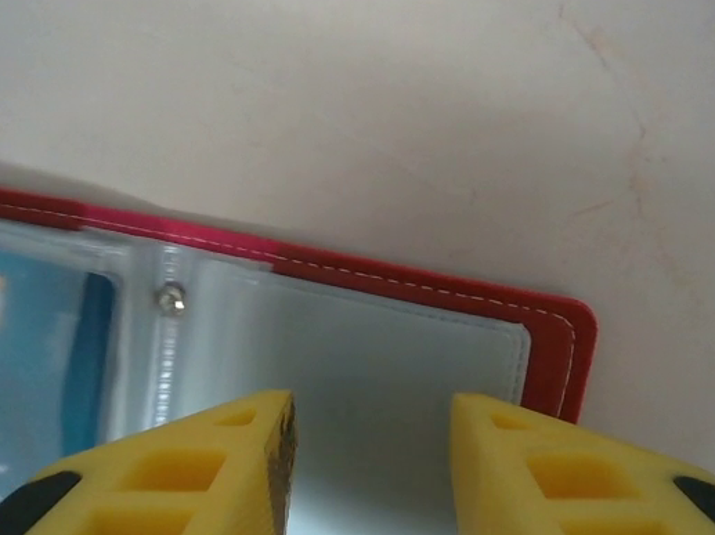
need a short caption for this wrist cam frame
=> Yellow gripper fingers are positioned over an open red wallet-like holder with clear plastic sleeves on a pale surface.
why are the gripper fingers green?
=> They aren't green, they're yellow.
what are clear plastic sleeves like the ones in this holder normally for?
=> Holding and protecting cards or papers
Estimate the distance between the camera and the card holder at pixel (451,285). Give it in centimetres.
=> 10.1 centimeters
Report the horizontal and vertical correction that brings the gripper in line with the card holder at pixel (451,285). Give it in centimetres.
=> right 1.4 centimeters, then up 1.7 centimeters
Are you pointing at the blue card at pixel (8,347) closely enough that the miss is under 4 centimeters?
=> no
